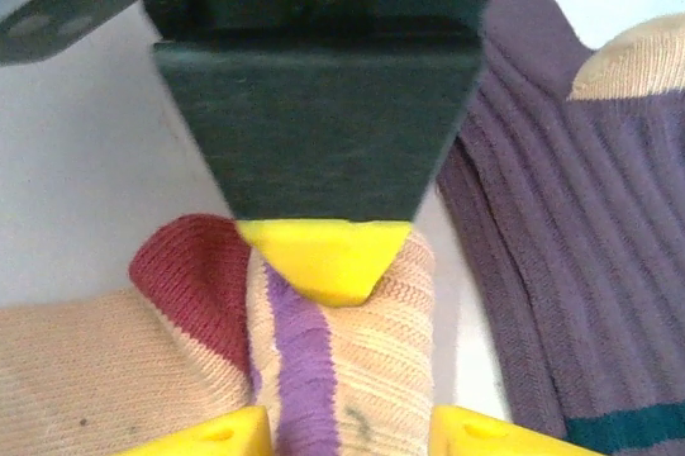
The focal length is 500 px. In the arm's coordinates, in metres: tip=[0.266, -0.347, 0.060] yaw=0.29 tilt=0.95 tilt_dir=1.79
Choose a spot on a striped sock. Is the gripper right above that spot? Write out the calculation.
Striped sock: pixel (353, 350)
Spot straight below the gripper: (347, 436)
Gap right in the picture ≈ 0.002 m
Gap up in the picture ≈ 0.019 m
Picture right, in the arm's axes = (cos(yaw), sin(yaw)) = (cos(0.29), sin(0.29)) = (0.958, 0.286)
Picture up, in the arm's axes = (-sin(yaw), cos(yaw)) = (-0.286, 0.958)
Move = gap right × picture right + gap up × picture up = 0.002 × (0.958, 0.286) + 0.019 × (-0.286, 0.958) = (-0.004, 0.019) m
New position = tip + move = (0.266, -0.347) + (-0.004, 0.019) = (0.262, -0.328) m
Distance to move = √((-0.004)² + 0.019²) = 0.019 m
Lined up (within 0.02 m)? 0.019 < 0.02, so yes
